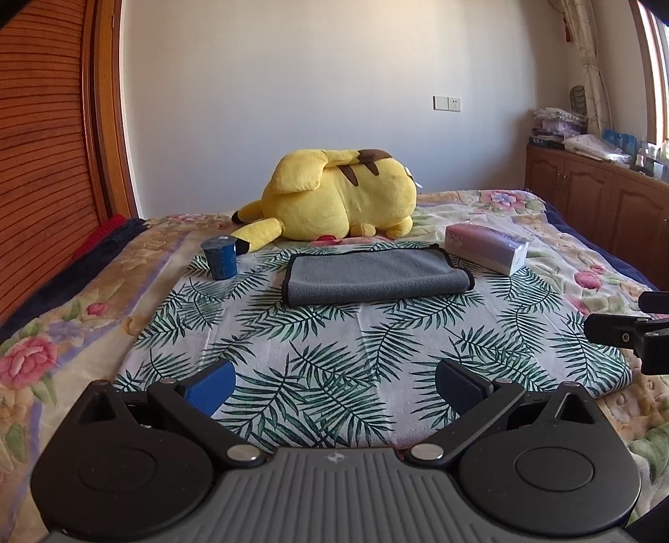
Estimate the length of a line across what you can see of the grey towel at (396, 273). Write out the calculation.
Physical span: about 28.3 cm
Edge pixels: (283, 282), (466, 269)
Span in the image = sqrt((466 - 283)^2 + (282 - 269)^2) = 183 px
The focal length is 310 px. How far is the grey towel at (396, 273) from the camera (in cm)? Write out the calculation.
Depth = focal length * physical span / span in the image = 310 * 28.3 / 183 = 47.9 cm
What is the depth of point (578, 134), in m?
1.23
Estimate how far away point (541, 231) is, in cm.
78.7
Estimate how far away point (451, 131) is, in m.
1.55
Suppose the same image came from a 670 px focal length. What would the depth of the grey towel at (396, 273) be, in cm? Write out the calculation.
Depth = focal length * physical span / span in the image = 670 * 28.3 / 183 = 103.6 cm
